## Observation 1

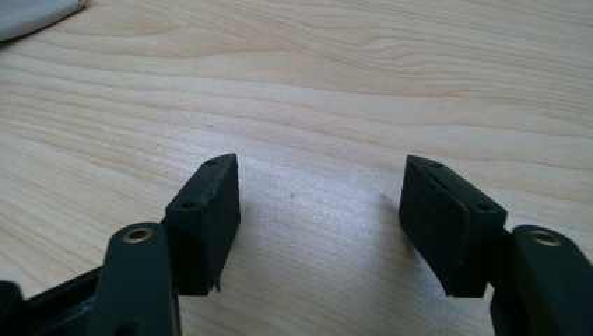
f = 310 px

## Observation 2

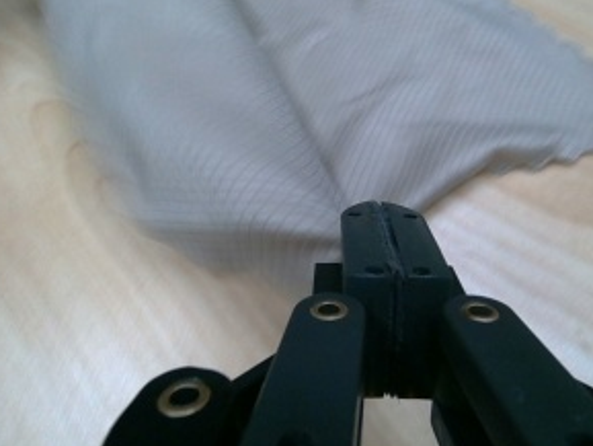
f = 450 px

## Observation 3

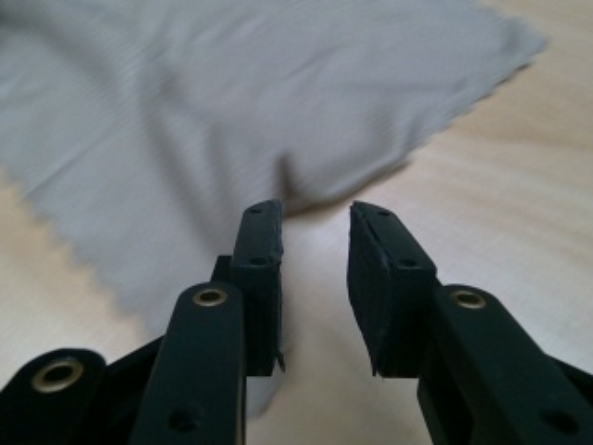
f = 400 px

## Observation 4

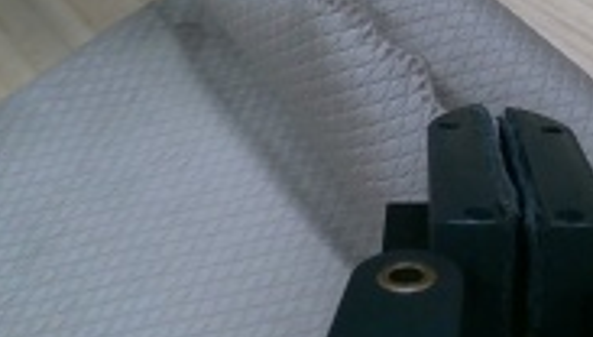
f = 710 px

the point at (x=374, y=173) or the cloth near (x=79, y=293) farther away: cloth near (x=79, y=293)
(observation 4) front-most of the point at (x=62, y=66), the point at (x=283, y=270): point at (x=283, y=270)
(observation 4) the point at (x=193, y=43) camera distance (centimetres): 17.0
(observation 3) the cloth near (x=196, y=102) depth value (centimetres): 18.1
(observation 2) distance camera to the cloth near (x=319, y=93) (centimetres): 18.0
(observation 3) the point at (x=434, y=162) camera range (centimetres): 16.3
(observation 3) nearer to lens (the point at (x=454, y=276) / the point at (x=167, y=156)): point at (x=454, y=276)
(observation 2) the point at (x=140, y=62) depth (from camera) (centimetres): 15.0
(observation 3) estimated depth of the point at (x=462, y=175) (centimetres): 16.0
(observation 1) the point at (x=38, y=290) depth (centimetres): 9.4
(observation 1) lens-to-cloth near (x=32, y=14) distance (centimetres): 15.6
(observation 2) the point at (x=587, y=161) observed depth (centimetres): 15.4
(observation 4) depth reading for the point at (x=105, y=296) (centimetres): 14.6
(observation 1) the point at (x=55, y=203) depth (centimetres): 10.9
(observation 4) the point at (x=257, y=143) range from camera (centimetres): 15.4
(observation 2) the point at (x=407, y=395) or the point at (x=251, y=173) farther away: point at (x=251, y=173)
